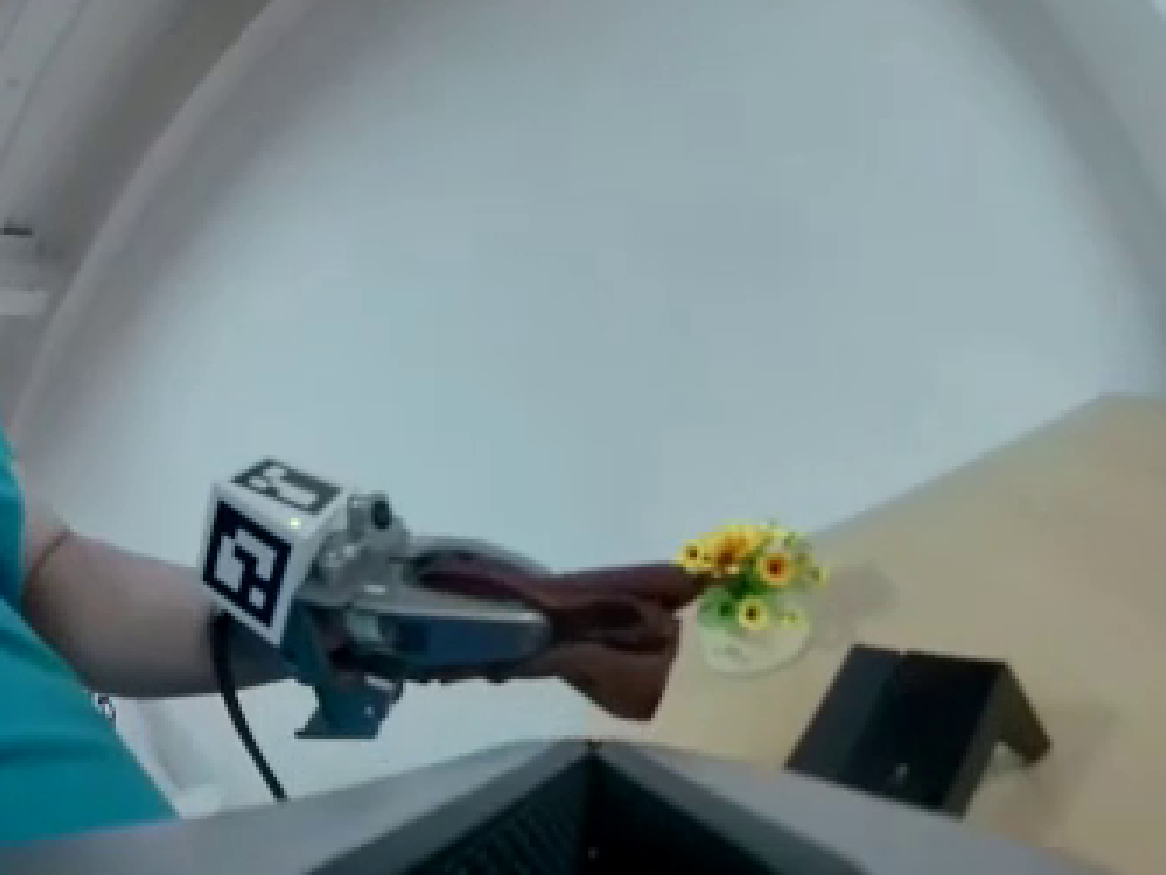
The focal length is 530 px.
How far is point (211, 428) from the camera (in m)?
1.33
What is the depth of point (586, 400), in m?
1.00
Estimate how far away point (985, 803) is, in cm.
24.6
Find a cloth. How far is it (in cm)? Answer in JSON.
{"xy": [611, 621], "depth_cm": 27.1}
